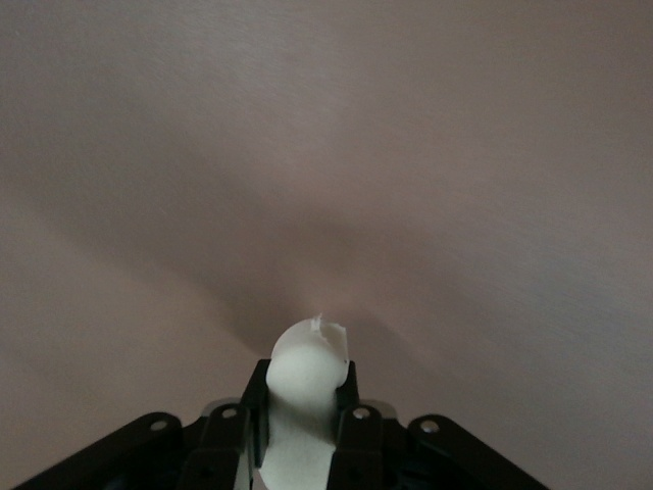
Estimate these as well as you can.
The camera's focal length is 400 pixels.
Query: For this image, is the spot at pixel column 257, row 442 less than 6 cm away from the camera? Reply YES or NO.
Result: NO
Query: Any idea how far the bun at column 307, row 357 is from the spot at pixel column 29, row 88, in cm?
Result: Approximately 19.2 cm.
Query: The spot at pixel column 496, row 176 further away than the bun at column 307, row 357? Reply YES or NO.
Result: YES
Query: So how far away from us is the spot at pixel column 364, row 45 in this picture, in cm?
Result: 17.8 cm, roughly.
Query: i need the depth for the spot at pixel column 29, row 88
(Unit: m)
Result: The camera is 0.194 m from the spot at pixel column 29, row 88.
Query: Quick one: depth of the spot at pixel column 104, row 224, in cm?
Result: Roughly 20.7 cm from the viewpoint.
